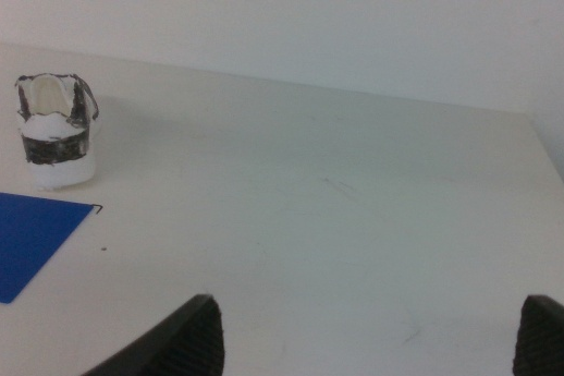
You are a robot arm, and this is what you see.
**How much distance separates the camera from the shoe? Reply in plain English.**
I'd estimate 36.3 centimetres.

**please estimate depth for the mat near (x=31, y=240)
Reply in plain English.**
That's 33.4 centimetres.

